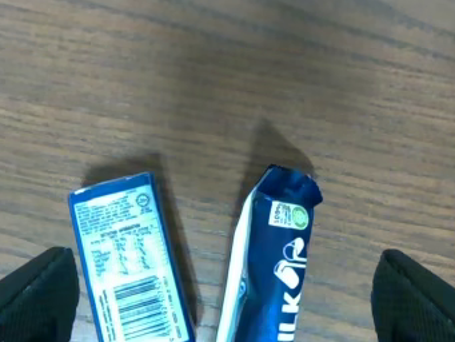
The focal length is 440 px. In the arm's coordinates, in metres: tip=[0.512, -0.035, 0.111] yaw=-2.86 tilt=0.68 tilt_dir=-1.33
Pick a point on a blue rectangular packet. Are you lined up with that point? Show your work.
Blue rectangular packet: pixel (255, 331)
Spot straight below the gripper: (209, 241)
Offset right in the picture ≈ 0.020 m
Offset up in the picture ≈ -0.035 m
Picture right, in the arm's axes = (cos(yaw), sin(yaw)) = (cos(-2.86), sin(-2.86)) = (-0.961, -0.278)
Picture up, in the arm's axes = (-sin(yaw), cos(yaw)) = (0.278, -0.961)
Move = offset right × picture right + offset up × picture up = 0.020 × (-0.961, -0.278) + (-0.035) × (0.278, -0.961) = (-0.029, 0.028) m
Target = tip + move = (0.512, -0.035) + (-0.029, 0.028) = (0.483, -0.007) m
Distance to move = √((-0.029)² + 0.028²) = 0.040 m
Lined up (within 0.02 m)? 0.040 ≥ 0.02, so no
